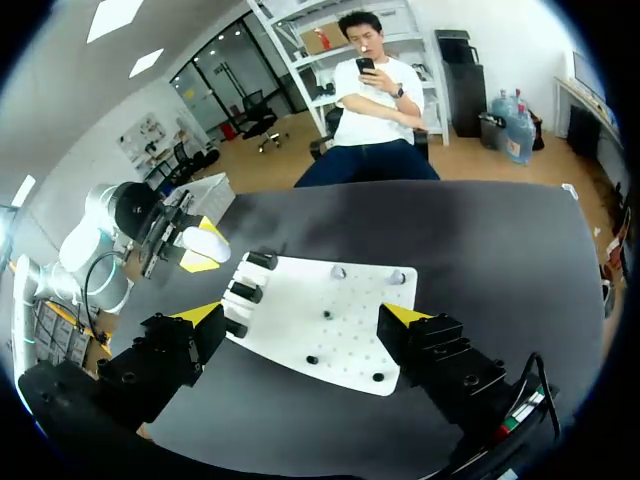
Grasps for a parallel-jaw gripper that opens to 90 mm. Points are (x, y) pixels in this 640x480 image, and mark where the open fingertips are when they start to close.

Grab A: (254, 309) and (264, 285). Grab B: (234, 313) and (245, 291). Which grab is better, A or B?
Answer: A

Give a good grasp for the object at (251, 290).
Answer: [[242, 309], [257, 281]]

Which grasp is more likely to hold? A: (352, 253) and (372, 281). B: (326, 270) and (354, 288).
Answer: B

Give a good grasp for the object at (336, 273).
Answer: [[332, 263], [350, 292]]

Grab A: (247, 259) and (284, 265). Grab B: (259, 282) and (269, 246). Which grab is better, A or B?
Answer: B

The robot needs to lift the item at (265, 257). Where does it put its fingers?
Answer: [[259, 276], [267, 251]]

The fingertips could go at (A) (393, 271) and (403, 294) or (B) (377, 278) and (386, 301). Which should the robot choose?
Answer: A

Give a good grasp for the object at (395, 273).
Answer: [[380, 289], [414, 275]]

